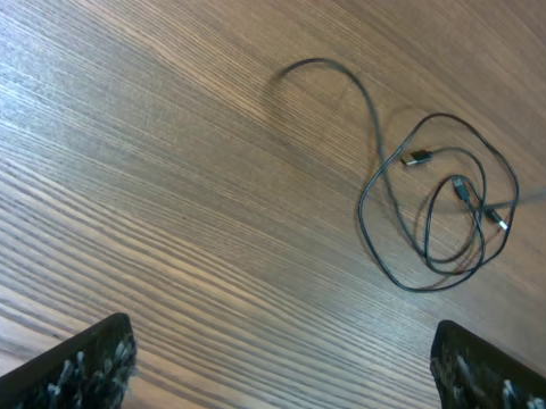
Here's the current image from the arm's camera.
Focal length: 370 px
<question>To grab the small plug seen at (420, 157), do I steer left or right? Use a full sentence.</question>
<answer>With the gripper as reference, the small plug seen at (420, 157) sits to the right.</answer>
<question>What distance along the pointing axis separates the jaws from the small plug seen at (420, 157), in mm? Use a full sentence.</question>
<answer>The small plug seen at (420, 157) lies ahead of the gripper tips, along the gripper axis, by 301 mm.</answer>
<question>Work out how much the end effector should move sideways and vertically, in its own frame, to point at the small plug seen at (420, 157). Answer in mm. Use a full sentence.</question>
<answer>To line the gripper up with the small plug seen at (420, 157) in its own frame, it should move 139 mm to the right and 53 mm down.</answer>
